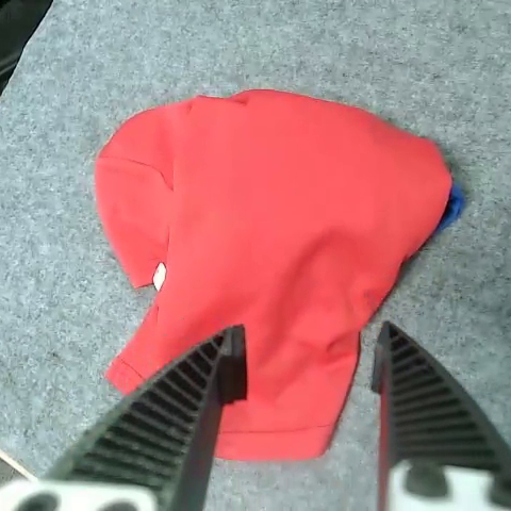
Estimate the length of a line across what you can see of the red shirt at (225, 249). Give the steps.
True span: about 20.3 cm
Edge pixels: (96, 183), (367, 321)
Span in the image = sqrt((367 - 96)^2 + (321 - 183)^2) = 304 px
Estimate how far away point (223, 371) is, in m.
0.12
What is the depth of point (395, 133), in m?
0.28
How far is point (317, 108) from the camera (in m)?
0.27
